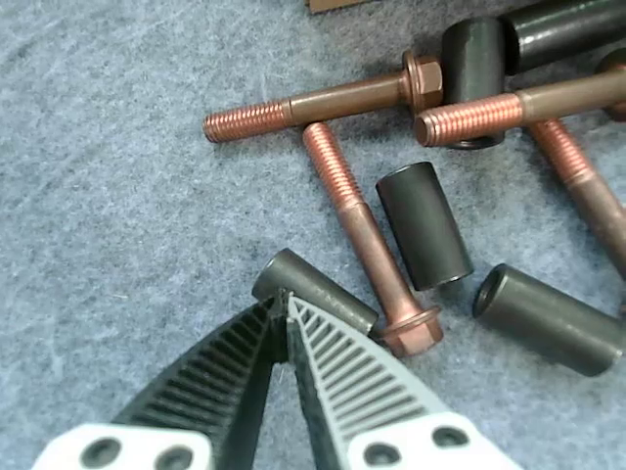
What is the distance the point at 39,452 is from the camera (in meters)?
0.142

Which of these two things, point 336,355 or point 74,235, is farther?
point 74,235

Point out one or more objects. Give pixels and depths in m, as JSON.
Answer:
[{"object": "end-on sleeve", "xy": [473, 54], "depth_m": 0.126}]

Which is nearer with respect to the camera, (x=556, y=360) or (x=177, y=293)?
(x=556, y=360)

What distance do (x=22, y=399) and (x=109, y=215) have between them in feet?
0.218

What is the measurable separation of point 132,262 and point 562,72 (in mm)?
150

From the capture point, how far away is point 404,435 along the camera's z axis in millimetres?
75

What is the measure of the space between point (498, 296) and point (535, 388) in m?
0.033

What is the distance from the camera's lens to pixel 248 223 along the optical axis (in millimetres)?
144

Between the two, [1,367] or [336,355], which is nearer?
[336,355]

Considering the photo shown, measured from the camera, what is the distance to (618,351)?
0.375ft

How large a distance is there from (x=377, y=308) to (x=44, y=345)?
0.361 feet

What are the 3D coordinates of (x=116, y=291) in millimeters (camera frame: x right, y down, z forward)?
(-65, 19, 146)

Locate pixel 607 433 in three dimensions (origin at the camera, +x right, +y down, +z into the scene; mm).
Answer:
(83, 56, 124)

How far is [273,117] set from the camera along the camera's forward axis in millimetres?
138

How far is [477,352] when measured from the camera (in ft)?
0.430

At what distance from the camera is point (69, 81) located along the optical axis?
0.158 meters

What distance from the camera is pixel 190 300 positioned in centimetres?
14.3
